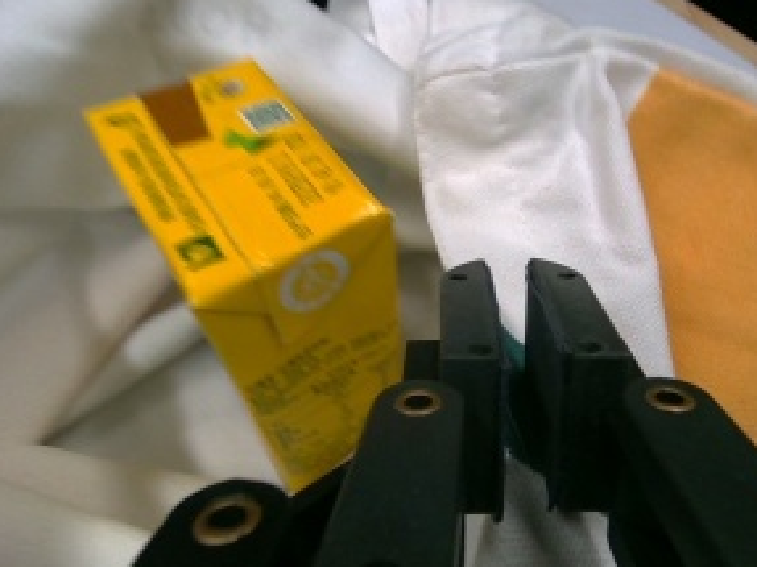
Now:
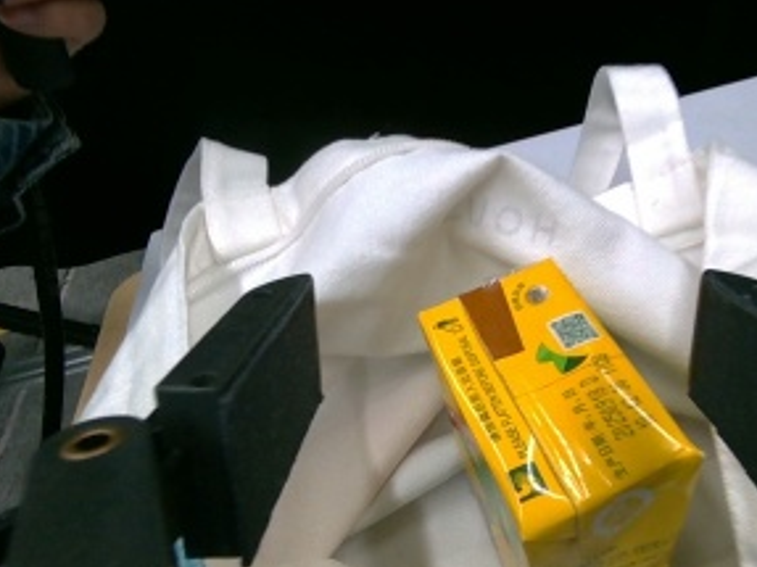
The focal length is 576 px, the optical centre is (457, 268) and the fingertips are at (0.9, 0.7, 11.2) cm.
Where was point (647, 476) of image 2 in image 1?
[333, 235]
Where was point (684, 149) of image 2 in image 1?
out of view
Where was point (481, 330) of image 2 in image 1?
[161, 123]
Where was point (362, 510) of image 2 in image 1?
[81, 384]
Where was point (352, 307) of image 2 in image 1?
[22, 120]
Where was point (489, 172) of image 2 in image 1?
out of view
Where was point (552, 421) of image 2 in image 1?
[233, 196]
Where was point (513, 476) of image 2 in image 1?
[183, 248]
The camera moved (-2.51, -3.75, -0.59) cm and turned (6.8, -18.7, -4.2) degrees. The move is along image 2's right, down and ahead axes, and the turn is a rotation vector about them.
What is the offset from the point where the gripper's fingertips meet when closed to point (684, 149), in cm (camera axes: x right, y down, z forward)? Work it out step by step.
Same point in image 1: out of view, so can't triangulate
Depth by eye ≈ 21.6 cm
Right of the camera = (x - centre x) · depth / focal length = (684 - 457) · 21.6 / 576 = 8.5 cm
Down from the camera = (y - centre y) · depth / focal length = (149 - 268) · 21.6 / 576 = -4.5 cm
From the fingertips = (right, down, depth) - fingertips = (8.5, -4.5, 21.6) - (0.9, 0.7, 11.2) = (7.6, -5.2, 10.4) cm
Between the fingers? no
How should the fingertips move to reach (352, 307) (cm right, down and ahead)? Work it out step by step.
Same point in image 1: (22, 120)
Lens distortion: small
With the camera's turn undone = (22, 120) rotated by (-6.8, 18.7, 4.2) degrees = (279, 189)
Disparity in y = 189 - 307 = -118 px
Pixels from centre = 189 - 268 = -79 px
Depth = (focal length · move down - pixels from centre · move ahead) / disparity = (576 · (-3.75) - (-79) · (-0.59)) / (-118) = (-2160 - 46.61) / (-118) = -2206.61 / (-118) = 18.7 cm
Right of the camera = (x - centre x) · depth / focal length = (352 - 457) · 18.7 / 576 = -3.4 cm
Down from the camera = (y - centre y) · depth / focal length = (307 - 268) · 18.7 / 576 = 1.3 cm
From the fingertips = (right, down, depth) - fingertips = (-3.4, 1.3, 18.7) - (0.9, 0.7, 11.2) = (-4.3, 0.6, 7.5) cm
Between the fingers? no
